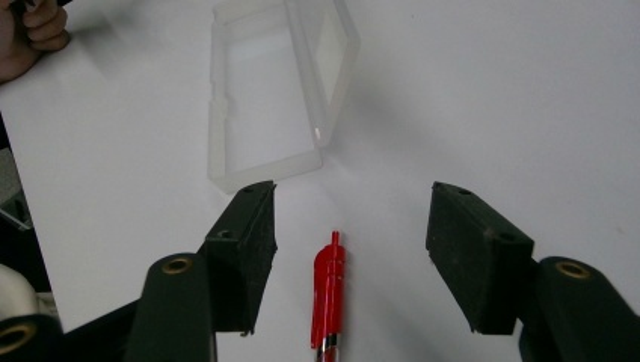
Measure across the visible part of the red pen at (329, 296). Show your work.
Physical span ~ 1.4 cm
Endpoints: (314, 295), (341, 297)
Span in the image = sqrt((341 - 314)**2 + (297 - 295)**2) = 27 px
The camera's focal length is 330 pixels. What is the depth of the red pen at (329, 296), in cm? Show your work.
Depth = focal length * physical span / span in the image = 330 * 1.4 / 27 = 17.1 cm
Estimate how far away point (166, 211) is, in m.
0.224
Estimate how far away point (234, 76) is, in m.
0.285
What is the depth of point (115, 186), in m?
0.248
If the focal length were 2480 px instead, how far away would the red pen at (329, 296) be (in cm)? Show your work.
Depth = focal length * physical span / span in the image = 2480 * 1.4 / 27 = 128.6 cm
